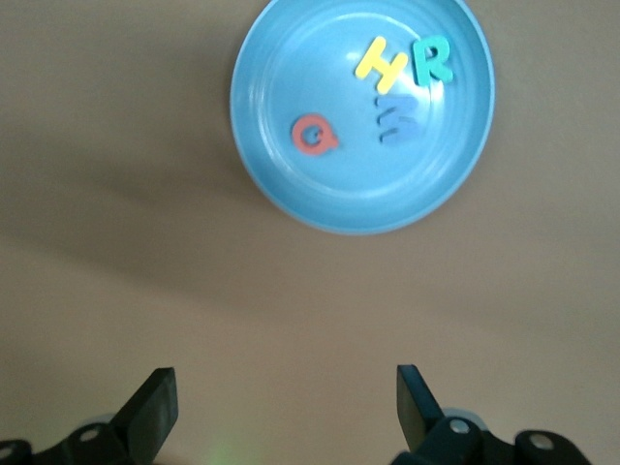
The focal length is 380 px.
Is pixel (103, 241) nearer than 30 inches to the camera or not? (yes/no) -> yes
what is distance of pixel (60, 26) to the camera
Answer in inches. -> 11.5 inches
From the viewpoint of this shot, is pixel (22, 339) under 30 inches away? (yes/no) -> yes
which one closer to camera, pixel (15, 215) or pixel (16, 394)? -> pixel (15, 215)
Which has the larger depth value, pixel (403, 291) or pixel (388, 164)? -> pixel (403, 291)
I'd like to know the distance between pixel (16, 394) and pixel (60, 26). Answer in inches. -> 17.8 inches
